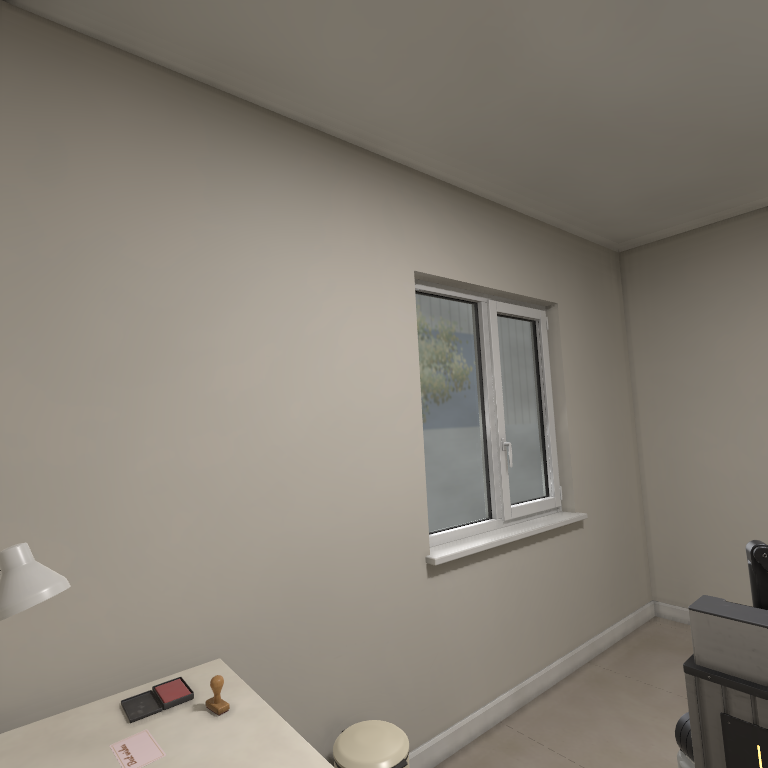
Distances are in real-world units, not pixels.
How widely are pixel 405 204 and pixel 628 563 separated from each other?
271.0cm

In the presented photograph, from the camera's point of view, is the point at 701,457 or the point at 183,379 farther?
the point at 701,457

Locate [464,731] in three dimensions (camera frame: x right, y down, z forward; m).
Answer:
(0.350, 1.511, 2.071)

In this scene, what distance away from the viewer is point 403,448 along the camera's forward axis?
6.678 ft

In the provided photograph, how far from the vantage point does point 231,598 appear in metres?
1.52

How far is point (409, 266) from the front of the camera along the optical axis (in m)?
2.17

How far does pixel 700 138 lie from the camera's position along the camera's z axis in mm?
2120

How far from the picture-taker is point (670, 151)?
2213 mm

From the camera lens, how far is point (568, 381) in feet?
9.59

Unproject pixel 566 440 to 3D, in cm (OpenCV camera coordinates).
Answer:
(110.2, 34.1, 287.7)

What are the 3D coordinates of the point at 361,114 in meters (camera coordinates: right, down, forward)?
(-0.087, -1.043, 1.844)

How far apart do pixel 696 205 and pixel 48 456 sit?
11.068ft

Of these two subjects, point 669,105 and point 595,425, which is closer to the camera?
point 669,105

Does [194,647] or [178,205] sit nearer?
[194,647]

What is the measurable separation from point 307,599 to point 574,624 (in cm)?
179.3

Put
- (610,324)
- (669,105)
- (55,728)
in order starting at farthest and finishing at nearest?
(610,324) > (669,105) > (55,728)

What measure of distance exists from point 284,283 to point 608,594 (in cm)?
272.0

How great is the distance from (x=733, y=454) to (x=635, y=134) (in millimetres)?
2079

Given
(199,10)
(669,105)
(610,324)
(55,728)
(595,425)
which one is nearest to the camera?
(55,728)

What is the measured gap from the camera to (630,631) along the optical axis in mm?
3061

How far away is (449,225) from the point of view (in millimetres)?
2372

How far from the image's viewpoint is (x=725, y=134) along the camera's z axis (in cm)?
209.9

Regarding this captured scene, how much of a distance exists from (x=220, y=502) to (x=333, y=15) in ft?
4.97
